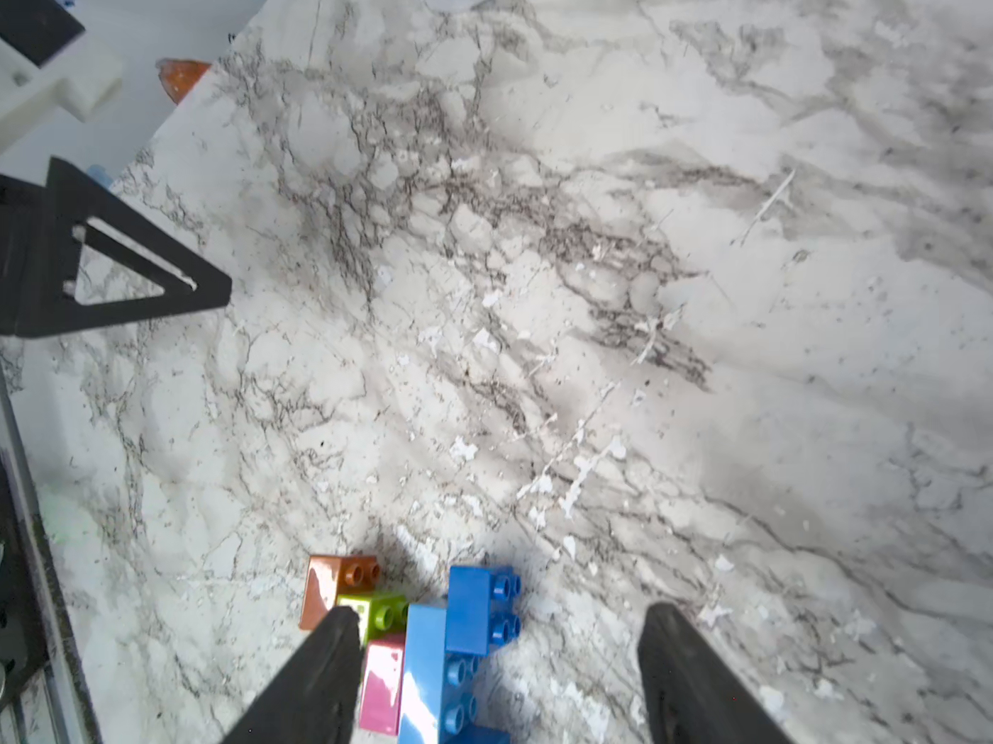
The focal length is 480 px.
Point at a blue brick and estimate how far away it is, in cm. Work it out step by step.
Location: (482, 589)
Opposite edges: (447, 610), (513, 611)
Size in pixels = sqrt((513 - 447)**2 + (611 - 610)**2) = 66 px
Real size ~ 3.0 cm
Distance from the camera = focal length * real size / size in pixels = 480 * 3.0 / 66 = 21.8 cm
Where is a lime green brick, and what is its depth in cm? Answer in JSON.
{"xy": [379, 607], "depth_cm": 22.2}
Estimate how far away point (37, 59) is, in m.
0.203
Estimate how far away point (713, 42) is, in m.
0.281
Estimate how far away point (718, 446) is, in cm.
21.6
